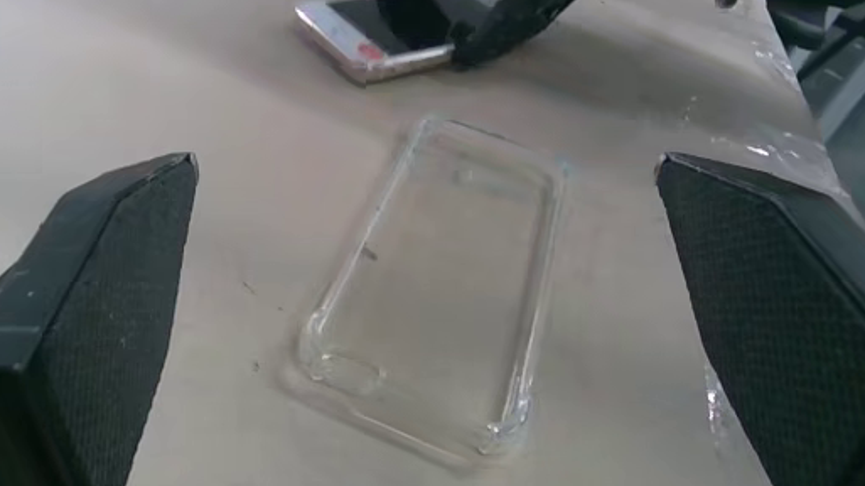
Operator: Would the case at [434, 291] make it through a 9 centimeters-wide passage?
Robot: Yes
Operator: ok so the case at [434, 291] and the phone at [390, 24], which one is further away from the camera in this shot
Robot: The phone
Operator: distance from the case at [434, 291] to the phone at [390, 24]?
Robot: Approximately 136 millimeters
